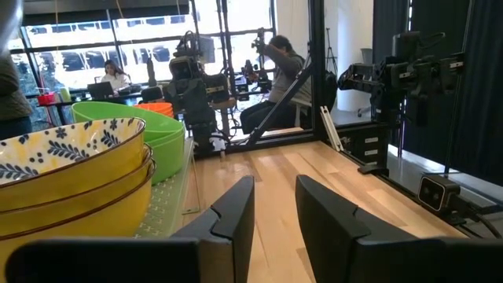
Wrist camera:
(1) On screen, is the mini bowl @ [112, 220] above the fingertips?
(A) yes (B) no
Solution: (B) no
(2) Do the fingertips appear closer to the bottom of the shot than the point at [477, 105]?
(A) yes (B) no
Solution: (A) yes
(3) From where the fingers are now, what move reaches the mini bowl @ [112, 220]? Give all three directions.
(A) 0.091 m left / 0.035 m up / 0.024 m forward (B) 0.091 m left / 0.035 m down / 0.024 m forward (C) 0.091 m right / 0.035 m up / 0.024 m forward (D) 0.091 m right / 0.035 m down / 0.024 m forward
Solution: (B) 0.091 m left / 0.035 m down / 0.024 m forward
